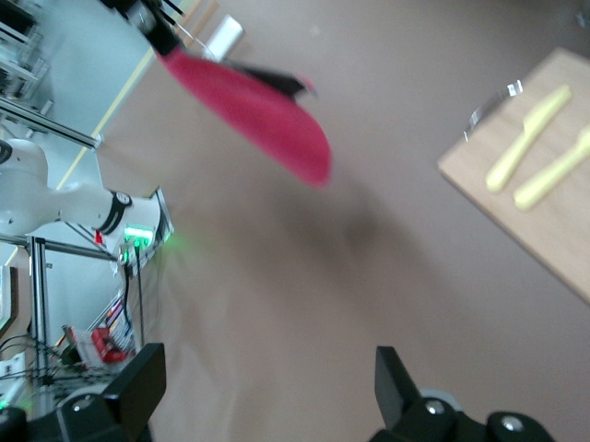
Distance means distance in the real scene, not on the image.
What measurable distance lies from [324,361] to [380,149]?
1.331 feet

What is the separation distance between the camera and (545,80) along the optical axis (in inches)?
20.86

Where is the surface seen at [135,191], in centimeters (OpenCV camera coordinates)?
(-55.2, -10.4, 120.9)

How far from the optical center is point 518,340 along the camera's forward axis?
0.48 metres

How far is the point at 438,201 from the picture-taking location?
58.8 cm

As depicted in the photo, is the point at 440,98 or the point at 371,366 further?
the point at 440,98

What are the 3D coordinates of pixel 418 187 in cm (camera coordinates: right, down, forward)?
(20.9, -6.1, 61.6)

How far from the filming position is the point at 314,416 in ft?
2.03

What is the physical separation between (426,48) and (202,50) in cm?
78.8

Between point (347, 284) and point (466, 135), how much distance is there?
321 mm

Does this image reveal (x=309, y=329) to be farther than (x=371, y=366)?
Yes

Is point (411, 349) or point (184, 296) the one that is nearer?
point (411, 349)

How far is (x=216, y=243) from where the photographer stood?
89.0 centimetres

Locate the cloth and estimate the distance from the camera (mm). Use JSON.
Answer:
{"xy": [263, 115], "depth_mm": 433}

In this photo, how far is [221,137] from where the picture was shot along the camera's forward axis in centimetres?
99.1

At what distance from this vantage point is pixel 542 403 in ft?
1.46

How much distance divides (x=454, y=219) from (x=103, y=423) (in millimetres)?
562

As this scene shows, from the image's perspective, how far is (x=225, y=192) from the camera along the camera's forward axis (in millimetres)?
921
